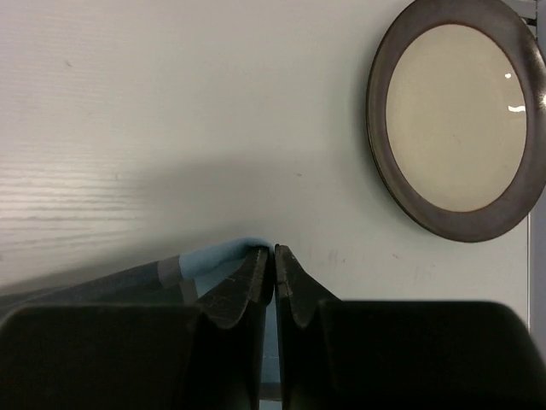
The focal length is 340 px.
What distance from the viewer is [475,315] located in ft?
0.11

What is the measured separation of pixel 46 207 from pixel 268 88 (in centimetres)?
17.4

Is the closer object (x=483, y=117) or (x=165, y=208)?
(x=165, y=208)

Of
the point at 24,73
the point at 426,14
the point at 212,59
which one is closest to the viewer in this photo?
the point at 24,73

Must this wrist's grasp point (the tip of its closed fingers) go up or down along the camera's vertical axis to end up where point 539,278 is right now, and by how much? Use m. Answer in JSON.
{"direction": "down", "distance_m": 0.065}

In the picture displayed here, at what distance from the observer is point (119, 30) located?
222 millimetres

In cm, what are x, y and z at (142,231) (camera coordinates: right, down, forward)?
(-8.7, 1.9, 22.9)

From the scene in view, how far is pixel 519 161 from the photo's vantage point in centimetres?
33.8

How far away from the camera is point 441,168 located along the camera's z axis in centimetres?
32.2

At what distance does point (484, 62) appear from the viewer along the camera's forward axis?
0.33 meters

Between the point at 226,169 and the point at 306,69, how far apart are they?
0.345ft

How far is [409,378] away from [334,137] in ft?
0.86

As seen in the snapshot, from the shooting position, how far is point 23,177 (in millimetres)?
204

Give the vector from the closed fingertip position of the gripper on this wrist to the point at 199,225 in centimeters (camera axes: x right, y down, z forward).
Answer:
(-5.1, -0.6, 9.2)

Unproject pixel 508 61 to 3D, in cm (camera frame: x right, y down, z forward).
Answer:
(23.9, -14.2, 33.3)

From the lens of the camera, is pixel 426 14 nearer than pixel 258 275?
No

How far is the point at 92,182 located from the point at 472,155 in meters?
0.34

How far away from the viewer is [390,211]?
302 millimetres

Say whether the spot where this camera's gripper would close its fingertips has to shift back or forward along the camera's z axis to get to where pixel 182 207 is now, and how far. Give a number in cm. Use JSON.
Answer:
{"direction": "forward", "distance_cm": 8.8}

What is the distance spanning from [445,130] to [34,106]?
33.7 cm

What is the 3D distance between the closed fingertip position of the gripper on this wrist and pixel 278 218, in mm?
114

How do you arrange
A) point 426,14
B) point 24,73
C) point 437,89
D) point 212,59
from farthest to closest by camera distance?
point 437,89 > point 426,14 > point 212,59 > point 24,73

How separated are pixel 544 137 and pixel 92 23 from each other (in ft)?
1.35

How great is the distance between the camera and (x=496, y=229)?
1.026 ft

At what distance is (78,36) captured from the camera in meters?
0.21

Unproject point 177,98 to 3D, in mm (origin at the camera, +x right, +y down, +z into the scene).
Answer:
(-65, -74, 235)

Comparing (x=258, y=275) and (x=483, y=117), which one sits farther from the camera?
(x=483, y=117)
